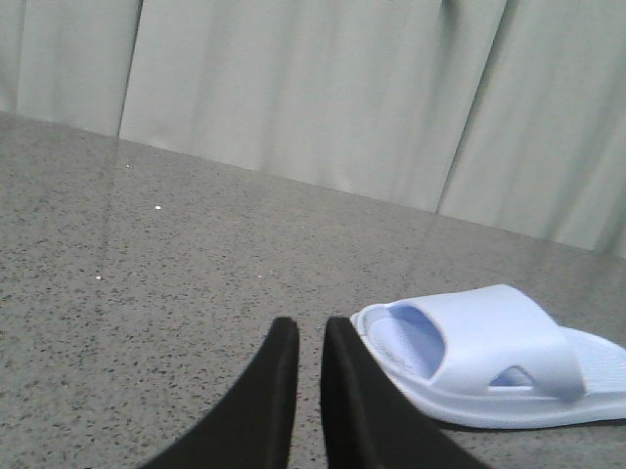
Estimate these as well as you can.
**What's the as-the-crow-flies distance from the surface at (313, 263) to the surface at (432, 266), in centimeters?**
14.2

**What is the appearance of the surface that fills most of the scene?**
Grey and speckled

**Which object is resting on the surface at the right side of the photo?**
A pale slipper

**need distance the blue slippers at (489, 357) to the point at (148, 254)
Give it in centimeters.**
24.8

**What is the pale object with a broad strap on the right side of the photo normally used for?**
Wearing on the foot

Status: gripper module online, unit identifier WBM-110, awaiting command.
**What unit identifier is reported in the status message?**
WBM-110

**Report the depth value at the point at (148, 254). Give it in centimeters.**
36.7

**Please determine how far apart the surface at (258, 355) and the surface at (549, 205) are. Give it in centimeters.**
73.2

